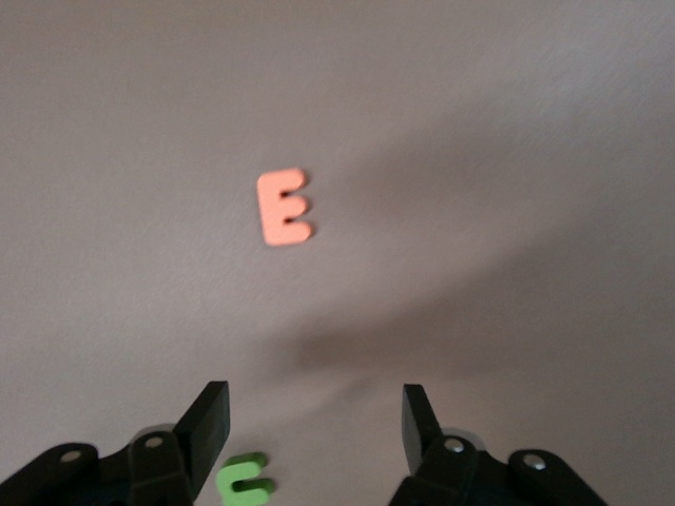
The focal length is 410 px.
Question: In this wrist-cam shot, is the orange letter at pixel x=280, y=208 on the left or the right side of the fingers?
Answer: Left.

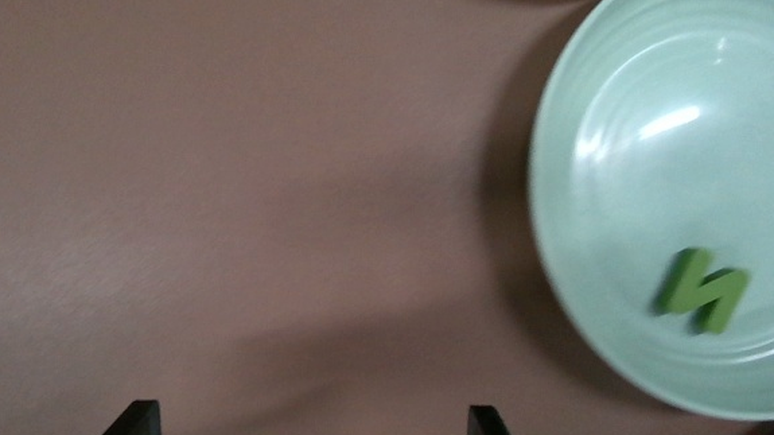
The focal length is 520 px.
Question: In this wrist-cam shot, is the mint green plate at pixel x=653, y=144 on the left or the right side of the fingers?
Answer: Right.

